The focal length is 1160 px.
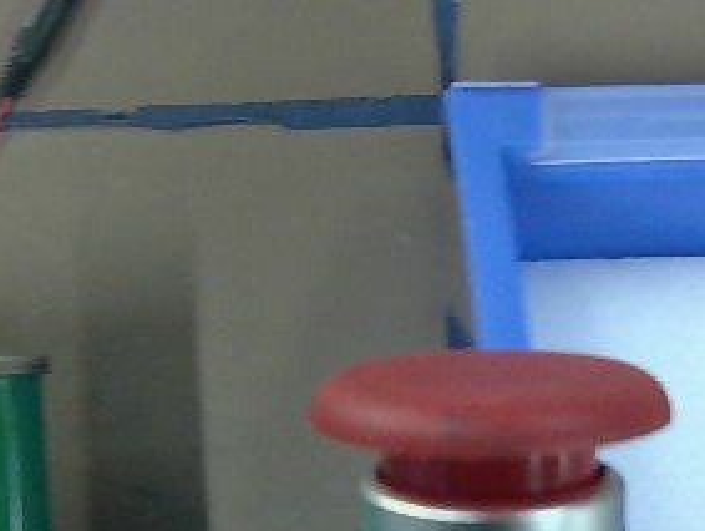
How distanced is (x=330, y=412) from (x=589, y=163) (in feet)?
0.678

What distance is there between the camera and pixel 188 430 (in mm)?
388

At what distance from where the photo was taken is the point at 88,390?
1.275 feet

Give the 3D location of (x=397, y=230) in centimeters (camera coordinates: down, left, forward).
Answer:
(-1.2, -1.5, 39.5)

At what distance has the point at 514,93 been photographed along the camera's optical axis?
348 mm

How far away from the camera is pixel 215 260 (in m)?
0.394

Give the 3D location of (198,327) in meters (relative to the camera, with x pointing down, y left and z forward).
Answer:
(0.021, 0.052, 0.391)

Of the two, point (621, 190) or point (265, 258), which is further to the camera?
point (265, 258)

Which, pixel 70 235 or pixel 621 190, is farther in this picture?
pixel 70 235

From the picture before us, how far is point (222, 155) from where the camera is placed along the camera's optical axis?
39.7 cm

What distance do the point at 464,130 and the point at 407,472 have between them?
211 mm

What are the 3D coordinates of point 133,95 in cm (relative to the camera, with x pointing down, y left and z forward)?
(-5.6, 7.3, 39.9)

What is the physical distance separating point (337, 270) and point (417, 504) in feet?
0.870

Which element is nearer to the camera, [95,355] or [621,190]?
[621,190]

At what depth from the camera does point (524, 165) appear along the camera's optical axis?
1.079 feet

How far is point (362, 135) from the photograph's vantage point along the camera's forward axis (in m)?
0.398

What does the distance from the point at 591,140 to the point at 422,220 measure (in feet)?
0.264

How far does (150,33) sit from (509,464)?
0.989ft

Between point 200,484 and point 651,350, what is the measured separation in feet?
0.508

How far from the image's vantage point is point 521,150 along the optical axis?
0.329 metres

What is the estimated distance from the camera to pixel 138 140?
0.398 m
